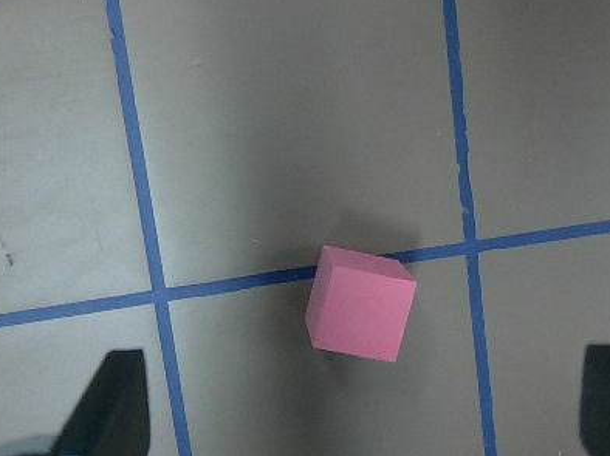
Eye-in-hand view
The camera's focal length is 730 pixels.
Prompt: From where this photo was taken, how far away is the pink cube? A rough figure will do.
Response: 49 cm.

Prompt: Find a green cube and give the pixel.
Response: Green cube not found.

